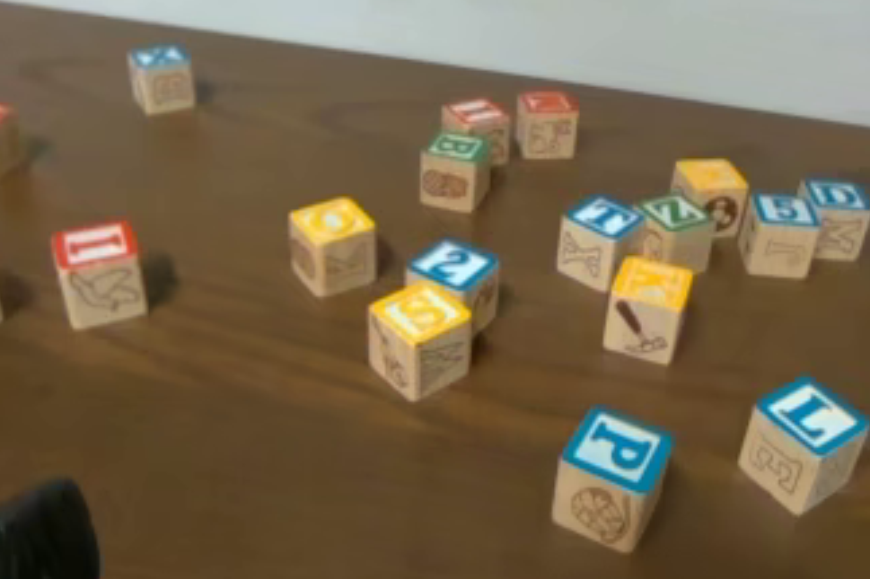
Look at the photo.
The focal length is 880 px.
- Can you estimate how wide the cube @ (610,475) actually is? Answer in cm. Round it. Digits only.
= 3
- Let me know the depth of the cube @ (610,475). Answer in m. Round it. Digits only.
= 0.28
